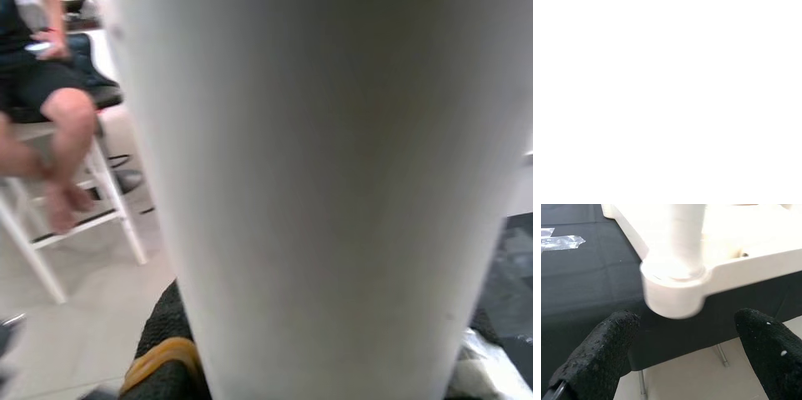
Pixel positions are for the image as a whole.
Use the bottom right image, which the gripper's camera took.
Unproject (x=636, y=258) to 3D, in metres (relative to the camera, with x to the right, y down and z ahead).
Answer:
(-0.051, -0.060, 0.227)

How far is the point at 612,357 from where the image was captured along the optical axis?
6.7 cm

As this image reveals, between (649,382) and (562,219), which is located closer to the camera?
(562,219)

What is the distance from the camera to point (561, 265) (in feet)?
0.661

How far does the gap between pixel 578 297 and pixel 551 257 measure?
0.097m

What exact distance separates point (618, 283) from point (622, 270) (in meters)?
0.028

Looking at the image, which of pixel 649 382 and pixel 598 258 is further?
pixel 649 382

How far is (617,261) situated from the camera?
0.710 ft

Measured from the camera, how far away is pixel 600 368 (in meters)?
0.059

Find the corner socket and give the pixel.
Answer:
[672, 291]

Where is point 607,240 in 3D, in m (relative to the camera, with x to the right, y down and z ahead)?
(-0.107, -0.100, 0.266)

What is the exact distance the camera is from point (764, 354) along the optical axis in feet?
0.234

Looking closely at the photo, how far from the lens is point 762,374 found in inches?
2.86

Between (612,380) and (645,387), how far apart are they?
81.6cm

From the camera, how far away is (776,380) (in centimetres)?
6.4

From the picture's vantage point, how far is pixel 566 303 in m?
0.156

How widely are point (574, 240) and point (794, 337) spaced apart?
29.7cm

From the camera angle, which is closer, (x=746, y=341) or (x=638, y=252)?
(x=746, y=341)
